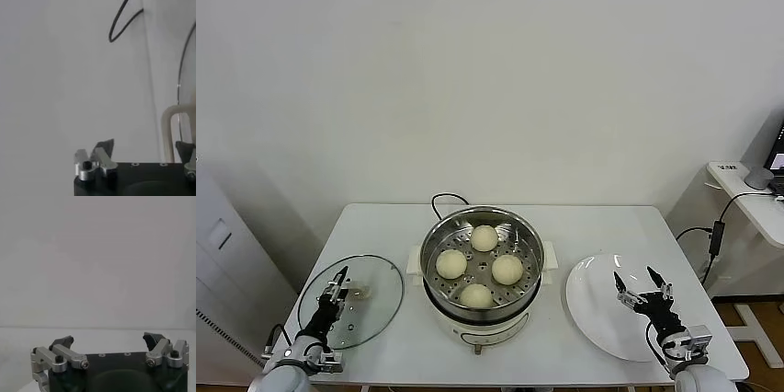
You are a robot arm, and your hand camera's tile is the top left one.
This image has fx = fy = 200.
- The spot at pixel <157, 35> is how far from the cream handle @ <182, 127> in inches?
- Roughly 8.7 inches
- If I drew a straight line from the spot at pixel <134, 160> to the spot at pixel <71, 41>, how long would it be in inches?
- Roughly 14.8 inches
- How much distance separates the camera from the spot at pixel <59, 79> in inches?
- Roughly 22.1 inches
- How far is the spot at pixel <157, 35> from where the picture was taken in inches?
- Roughly 17.0 inches
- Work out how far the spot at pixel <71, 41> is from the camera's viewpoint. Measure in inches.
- Roughly 22.1 inches
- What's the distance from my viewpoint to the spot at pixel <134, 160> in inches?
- Roughly 21.7 inches
